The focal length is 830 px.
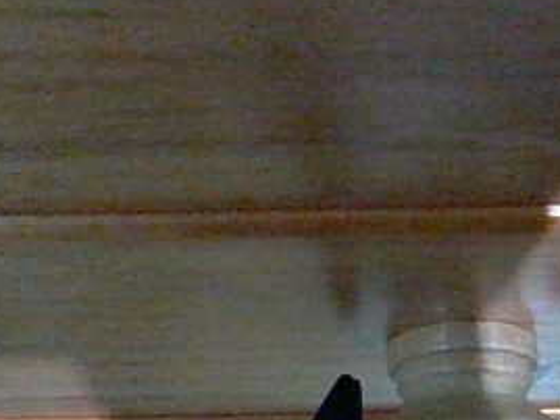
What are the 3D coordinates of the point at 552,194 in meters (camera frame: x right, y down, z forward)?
(0.024, -0.001, 0.072)

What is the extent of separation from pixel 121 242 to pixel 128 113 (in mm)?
21

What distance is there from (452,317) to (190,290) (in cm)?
3.0

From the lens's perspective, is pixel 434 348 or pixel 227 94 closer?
pixel 227 94

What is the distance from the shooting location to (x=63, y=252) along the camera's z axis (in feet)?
0.271

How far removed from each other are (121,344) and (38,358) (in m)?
0.015

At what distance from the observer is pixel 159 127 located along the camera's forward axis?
6.4cm

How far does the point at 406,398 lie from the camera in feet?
0.310

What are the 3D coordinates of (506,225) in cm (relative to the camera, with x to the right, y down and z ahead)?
(2.1, 0.1, 7.5)

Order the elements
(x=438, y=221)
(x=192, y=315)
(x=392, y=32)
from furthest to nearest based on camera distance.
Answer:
(x=192, y=315) > (x=438, y=221) > (x=392, y=32)

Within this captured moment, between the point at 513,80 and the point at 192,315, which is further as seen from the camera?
the point at 192,315

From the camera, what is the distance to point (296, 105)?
0.061 meters

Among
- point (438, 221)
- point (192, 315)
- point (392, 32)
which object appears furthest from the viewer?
point (192, 315)

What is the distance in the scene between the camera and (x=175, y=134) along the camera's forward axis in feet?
0.214

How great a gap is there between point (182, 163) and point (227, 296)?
0.082 feet

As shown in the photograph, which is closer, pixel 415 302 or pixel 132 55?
pixel 132 55

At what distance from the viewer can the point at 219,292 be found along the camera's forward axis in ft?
0.294

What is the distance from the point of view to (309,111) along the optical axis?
0.201 ft

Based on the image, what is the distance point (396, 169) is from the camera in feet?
0.225

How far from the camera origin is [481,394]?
9.0 centimetres

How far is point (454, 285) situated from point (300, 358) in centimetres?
2.9

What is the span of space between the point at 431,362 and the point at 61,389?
0.202 ft

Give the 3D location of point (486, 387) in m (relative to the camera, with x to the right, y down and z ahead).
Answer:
(0.023, 0.020, 0.091)
